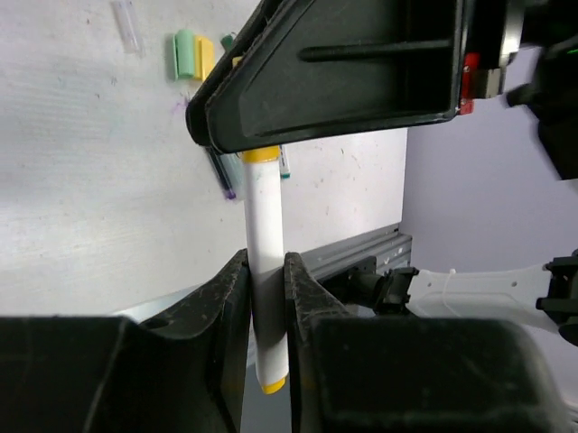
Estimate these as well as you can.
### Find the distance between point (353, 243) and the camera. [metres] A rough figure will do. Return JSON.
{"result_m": 0.66}

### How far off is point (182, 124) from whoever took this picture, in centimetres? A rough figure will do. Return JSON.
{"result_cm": 35}

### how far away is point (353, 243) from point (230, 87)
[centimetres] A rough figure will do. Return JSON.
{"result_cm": 59}

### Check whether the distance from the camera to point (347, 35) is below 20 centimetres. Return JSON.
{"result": true}

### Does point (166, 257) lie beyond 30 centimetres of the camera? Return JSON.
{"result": true}

